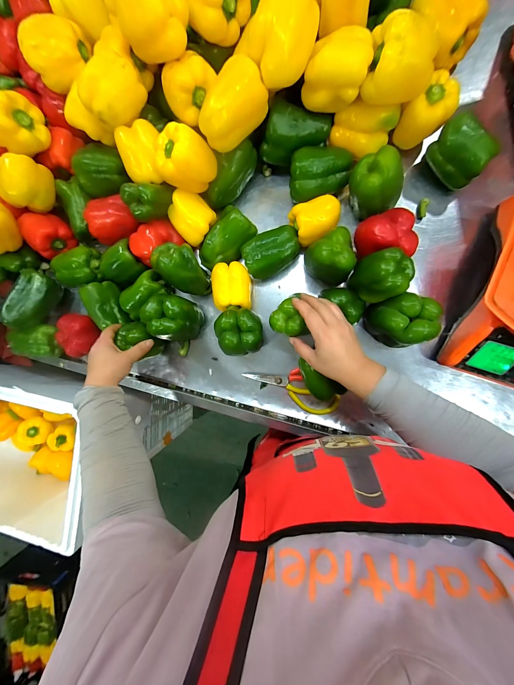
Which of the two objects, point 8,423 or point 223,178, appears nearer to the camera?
point 223,178

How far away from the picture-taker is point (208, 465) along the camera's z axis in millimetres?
1399

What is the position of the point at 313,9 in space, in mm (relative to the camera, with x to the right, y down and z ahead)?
(74, -433, 334)

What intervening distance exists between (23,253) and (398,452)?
768 millimetres

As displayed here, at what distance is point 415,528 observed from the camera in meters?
0.197

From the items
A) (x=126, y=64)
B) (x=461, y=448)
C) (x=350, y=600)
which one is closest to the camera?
(x=350, y=600)

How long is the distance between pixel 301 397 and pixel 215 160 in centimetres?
44.8

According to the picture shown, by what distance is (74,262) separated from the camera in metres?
0.508

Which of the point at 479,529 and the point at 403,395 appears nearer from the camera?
the point at 479,529

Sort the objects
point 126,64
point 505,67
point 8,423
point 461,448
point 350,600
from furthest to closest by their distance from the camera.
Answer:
1. point 8,423
2. point 505,67
3. point 126,64
4. point 461,448
5. point 350,600

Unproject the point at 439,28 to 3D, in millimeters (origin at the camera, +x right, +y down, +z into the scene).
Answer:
(281, -484, 396)

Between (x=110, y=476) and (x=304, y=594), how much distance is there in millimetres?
296

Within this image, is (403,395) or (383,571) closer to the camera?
(383,571)

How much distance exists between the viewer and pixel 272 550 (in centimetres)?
19.8

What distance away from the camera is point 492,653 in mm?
138

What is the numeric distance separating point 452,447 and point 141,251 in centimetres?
57.0

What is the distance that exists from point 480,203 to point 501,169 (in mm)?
56

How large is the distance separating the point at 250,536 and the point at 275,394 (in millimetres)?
318

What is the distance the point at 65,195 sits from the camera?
20.36 inches

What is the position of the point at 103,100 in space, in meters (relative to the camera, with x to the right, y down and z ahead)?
(-0.234, -0.368, 0.390)

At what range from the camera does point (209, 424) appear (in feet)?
4.572

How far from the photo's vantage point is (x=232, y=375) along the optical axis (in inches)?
20.95

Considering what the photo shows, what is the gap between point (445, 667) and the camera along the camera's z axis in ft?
0.429
